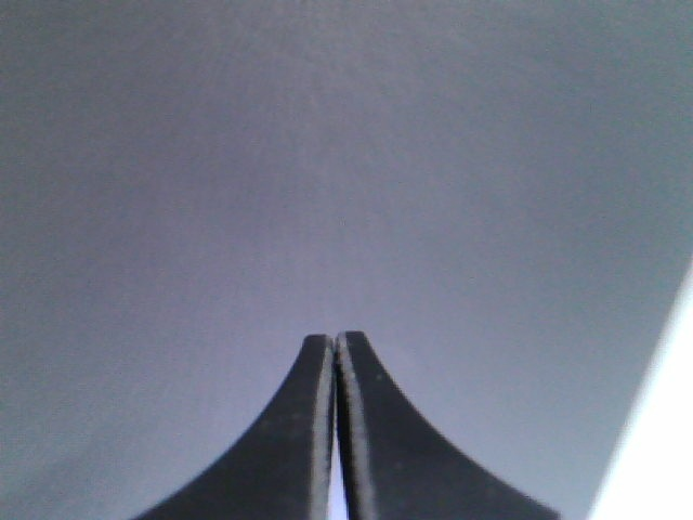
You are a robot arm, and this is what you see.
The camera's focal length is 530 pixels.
How far are the door at (348,163) and pixel (288,501) from each other?

about 6.2 inches

How far are pixel (496,360) and pixel (218,42) from each other?

about 7.6 inches

How far are pixel (327,125) and pixel (155,226) from each other?

about 2.8 inches

How far are pixel (338,228) and pixel (675,250) from each other?

about 7.3 inches

what depth is pixel (496,360) at

about 10.5 inches

distance camera the door at (348,163)

about 8.1 inches

what is distance of pixel (327,125) to the camera

about 7.8 inches

